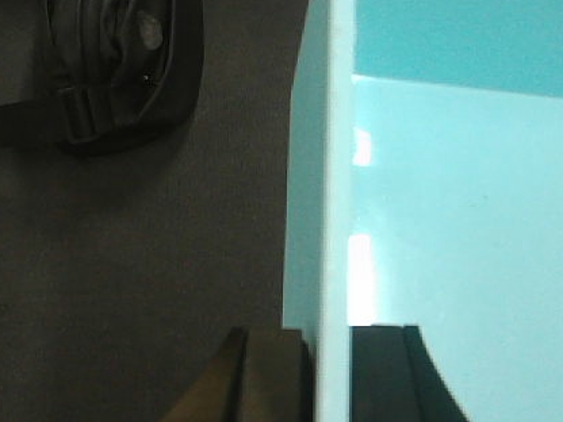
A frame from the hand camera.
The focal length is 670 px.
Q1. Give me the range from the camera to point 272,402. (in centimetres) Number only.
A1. 9.3

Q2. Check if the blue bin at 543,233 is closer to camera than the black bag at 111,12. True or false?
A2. true

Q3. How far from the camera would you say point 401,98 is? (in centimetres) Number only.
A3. 23.8

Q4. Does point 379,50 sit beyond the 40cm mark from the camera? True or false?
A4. false

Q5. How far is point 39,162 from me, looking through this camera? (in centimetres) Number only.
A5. 60.7

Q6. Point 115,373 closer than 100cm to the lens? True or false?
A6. true

